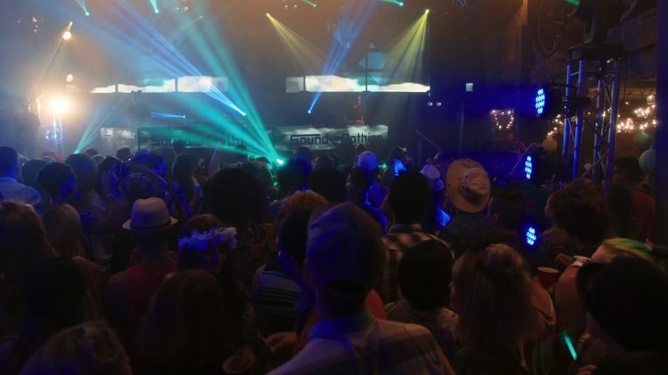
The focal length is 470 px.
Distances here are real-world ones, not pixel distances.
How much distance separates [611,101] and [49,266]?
17.3 feet

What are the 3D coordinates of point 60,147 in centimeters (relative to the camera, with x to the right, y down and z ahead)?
(-687, -100, 1192)

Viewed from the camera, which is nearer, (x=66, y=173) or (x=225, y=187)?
(x=225, y=187)

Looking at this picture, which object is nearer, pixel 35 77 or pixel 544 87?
pixel 544 87

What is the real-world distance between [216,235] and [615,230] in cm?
314

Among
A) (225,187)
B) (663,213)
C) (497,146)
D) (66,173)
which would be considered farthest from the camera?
(497,146)

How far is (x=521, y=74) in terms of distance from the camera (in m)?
11.3

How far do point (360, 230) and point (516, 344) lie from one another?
889mm

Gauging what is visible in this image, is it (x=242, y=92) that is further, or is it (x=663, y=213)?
(x=242, y=92)

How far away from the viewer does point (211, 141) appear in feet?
40.2

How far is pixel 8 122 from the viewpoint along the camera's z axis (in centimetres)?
898

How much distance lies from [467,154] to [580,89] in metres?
8.46

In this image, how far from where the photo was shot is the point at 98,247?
141 inches

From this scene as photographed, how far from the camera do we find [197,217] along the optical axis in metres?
2.07

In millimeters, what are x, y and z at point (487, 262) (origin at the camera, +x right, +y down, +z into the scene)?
(549, 270, 1700)

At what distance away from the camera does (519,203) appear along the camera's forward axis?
301cm

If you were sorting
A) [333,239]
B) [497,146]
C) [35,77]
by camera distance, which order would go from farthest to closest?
[497,146] → [35,77] → [333,239]

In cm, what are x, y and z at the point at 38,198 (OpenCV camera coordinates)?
(-222, 9, 356)

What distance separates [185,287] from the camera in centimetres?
155

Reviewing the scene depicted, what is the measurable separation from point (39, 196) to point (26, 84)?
344 inches

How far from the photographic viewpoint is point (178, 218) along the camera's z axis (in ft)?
11.6

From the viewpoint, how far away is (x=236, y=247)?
2.43m

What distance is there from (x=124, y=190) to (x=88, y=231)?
40cm
